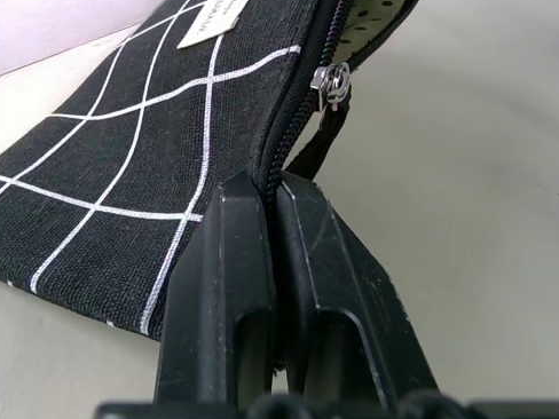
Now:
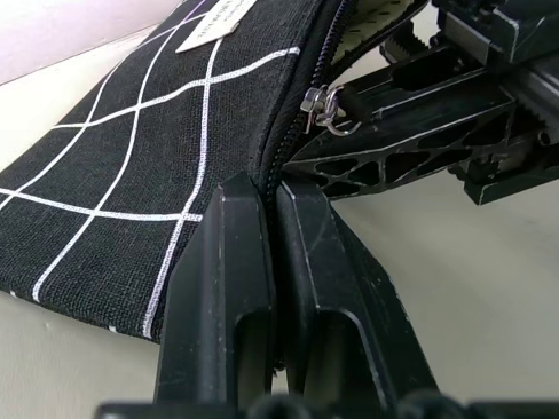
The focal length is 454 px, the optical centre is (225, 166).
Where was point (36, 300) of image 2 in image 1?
[33, 291]
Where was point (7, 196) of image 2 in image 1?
[4, 183]
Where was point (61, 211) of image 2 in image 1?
[60, 202]
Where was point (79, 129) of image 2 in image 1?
[79, 121]
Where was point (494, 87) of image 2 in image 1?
moved
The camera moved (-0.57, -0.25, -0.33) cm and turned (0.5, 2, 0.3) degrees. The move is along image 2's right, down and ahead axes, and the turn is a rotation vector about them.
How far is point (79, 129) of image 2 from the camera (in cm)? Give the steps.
Match in image 1: (79, 121)
Lens distortion: small
Without the rotation = (79, 121) rotated by (-0.5, -2, -0.3) degrees = (61, 125)
Disparity in x = 61 − 79 = -18 px
Pixels from centre = 61 − 225 = -164 px
Depth = (focal length × move right − pixels from centre × move ahead) ÷ disparity = (454 × (-0.57) − (-164) × (-0.33)) ÷ (-18) = (-258.78 − 54.12) ÷ (-18) = -312.9 ÷ (-18) = 17.4 cm
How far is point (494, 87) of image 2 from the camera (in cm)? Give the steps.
Match in image 1: it moved, so can't triangulate
Estimated depth ≈ 11.4 cm
